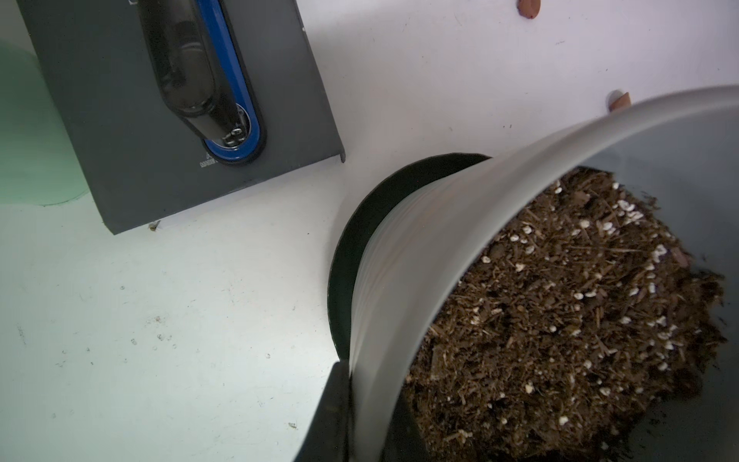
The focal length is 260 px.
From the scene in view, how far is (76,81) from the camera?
16.8 cm

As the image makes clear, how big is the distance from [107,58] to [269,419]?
0.934 feet

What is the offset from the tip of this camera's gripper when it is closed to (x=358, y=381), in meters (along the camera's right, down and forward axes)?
(-0.002, -0.011, -0.024)

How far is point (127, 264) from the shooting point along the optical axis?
0.216 m

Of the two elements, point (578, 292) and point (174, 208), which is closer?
point (578, 292)

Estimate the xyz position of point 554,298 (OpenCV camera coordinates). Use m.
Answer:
(0.114, 0.040, 0.156)

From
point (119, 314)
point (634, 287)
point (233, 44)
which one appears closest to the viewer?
point (634, 287)

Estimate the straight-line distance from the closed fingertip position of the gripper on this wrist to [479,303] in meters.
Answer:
0.096

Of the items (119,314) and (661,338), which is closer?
(661,338)

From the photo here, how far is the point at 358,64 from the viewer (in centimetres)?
22.3

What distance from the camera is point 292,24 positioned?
7.07 inches

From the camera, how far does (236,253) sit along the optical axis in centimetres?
22.2

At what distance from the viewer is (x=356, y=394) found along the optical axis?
0.070 metres

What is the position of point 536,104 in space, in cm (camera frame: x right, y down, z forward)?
(15.7, -10.6, 23.6)

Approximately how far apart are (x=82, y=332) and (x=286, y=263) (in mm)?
177

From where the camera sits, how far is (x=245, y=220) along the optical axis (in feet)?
0.727

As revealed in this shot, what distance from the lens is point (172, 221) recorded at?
0.713 ft

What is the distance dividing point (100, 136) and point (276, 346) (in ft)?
0.628

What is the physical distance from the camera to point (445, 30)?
0.227 m

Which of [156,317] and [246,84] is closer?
[246,84]

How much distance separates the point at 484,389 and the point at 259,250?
192 mm

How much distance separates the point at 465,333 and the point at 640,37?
0.309 m

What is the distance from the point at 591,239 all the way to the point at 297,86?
0.670 feet

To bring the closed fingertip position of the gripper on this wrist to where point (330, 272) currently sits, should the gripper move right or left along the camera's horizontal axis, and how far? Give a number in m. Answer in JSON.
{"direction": "left", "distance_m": 0.029}

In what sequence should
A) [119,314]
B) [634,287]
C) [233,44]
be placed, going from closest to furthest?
[634,287]
[233,44]
[119,314]

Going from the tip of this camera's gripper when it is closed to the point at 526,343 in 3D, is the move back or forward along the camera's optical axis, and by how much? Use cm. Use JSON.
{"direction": "forward", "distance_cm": 6.2}

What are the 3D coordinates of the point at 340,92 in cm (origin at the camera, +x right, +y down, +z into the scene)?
(-2.1, -10.9, 22.3)
